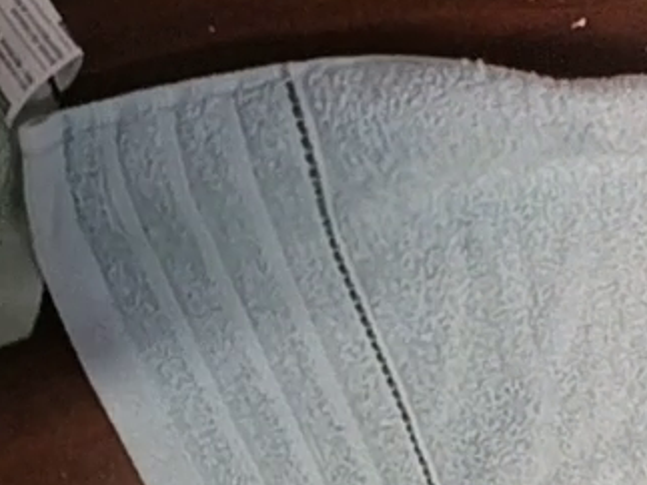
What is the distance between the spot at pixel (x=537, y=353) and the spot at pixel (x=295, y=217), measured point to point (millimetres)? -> 83 mm
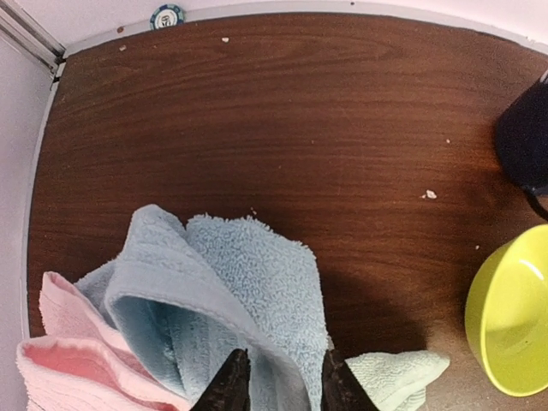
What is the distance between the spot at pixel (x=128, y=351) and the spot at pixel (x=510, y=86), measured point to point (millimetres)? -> 369 mm
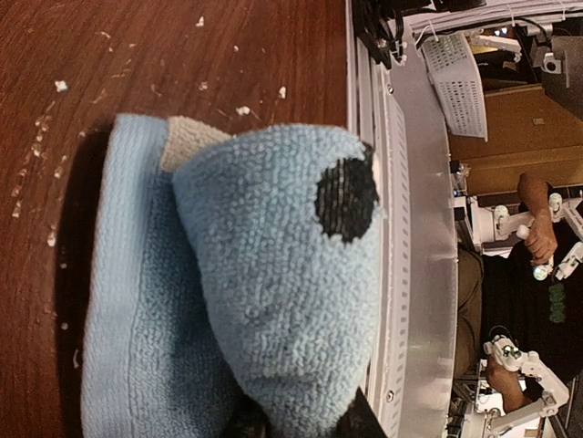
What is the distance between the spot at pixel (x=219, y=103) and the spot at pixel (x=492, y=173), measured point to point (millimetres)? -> 2619 mm
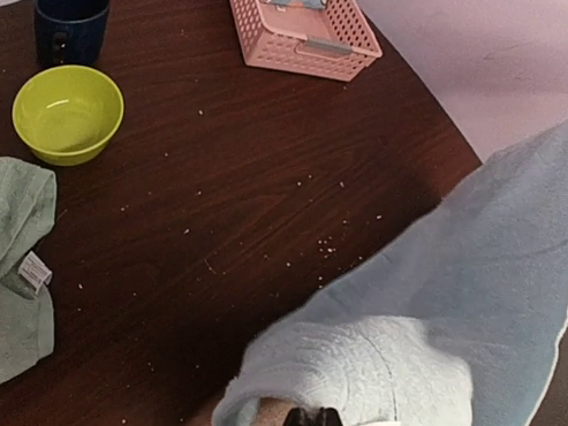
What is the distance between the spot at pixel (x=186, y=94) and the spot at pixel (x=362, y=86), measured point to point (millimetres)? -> 320 mm
